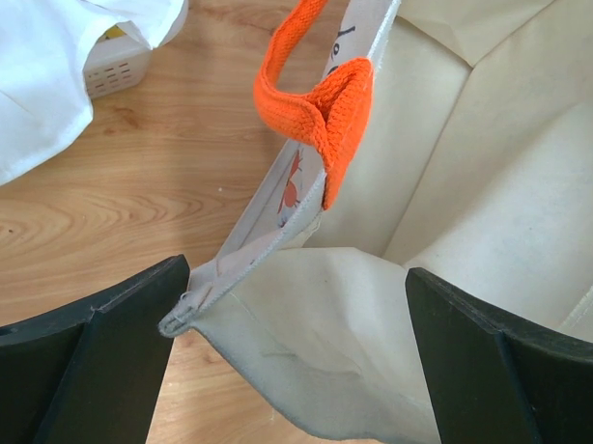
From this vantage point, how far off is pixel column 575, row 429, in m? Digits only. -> 0.060
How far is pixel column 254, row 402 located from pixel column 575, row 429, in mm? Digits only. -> 276
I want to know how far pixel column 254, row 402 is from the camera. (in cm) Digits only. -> 30.0
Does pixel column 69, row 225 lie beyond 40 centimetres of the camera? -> Nope.
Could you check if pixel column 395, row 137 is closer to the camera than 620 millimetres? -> Yep.
